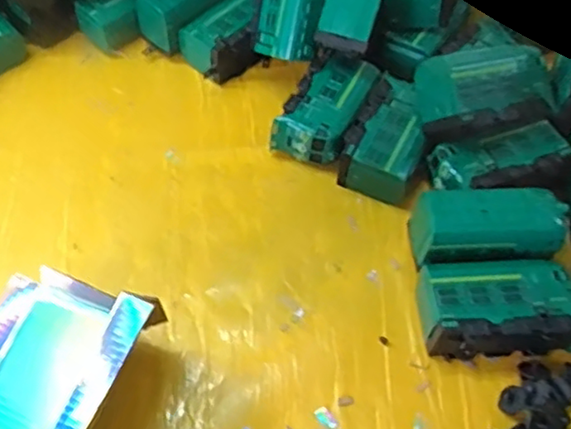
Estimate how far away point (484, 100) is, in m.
0.419
